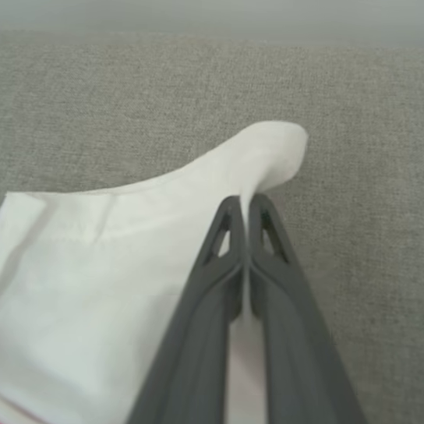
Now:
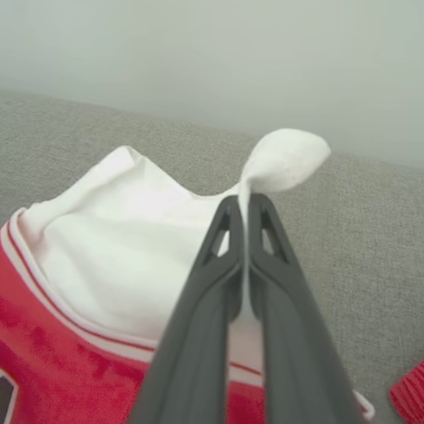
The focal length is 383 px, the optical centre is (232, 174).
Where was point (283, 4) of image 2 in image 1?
out of view
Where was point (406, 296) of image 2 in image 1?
out of view
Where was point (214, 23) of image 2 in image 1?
out of view
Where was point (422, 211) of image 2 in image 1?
out of view
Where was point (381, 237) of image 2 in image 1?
out of view
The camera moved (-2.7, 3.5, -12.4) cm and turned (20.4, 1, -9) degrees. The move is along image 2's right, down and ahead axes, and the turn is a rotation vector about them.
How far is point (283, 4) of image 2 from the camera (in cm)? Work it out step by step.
Same point in image 1: out of view, so can't triangulate
Depth by eye ≈ 33.5 cm
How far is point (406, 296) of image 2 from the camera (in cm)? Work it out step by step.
Same point in image 1: out of view, so can't triangulate
Depth by eye ≈ 20.4 cm
